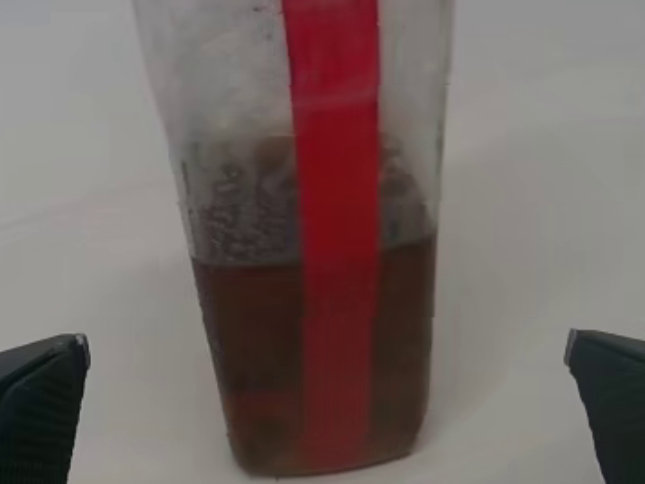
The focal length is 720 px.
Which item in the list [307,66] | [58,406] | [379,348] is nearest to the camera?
[58,406]

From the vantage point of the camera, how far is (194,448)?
0.16m

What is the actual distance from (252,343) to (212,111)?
4.3cm

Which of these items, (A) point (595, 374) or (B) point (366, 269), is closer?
(A) point (595, 374)

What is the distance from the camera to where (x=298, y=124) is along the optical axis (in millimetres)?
112

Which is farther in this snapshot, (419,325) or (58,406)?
(419,325)

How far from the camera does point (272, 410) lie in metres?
0.14

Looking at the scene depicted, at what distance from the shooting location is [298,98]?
0.362ft

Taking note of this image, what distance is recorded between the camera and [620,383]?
0.09 m

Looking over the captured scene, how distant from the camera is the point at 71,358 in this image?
93 millimetres

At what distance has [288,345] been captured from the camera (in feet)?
0.43

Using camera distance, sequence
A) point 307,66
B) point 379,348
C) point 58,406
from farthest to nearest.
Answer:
point 379,348, point 307,66, point 58,406

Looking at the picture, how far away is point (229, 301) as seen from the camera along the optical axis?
12.6 centimetres

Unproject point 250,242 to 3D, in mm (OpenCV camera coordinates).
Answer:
(-12, 0, 121)

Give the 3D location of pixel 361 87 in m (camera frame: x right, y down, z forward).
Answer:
(0.006, -0.023, 0.111)

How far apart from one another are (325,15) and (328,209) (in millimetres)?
31

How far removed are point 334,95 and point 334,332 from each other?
1.72 inches

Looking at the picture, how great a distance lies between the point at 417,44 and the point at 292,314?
50 mm

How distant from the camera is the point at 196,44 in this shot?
0.11 metres

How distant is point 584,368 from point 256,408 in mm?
63

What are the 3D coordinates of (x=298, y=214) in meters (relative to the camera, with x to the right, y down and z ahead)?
(-0.004, -0.004, 0.119)

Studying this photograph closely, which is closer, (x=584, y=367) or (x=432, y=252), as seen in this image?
(x=584, y=367)
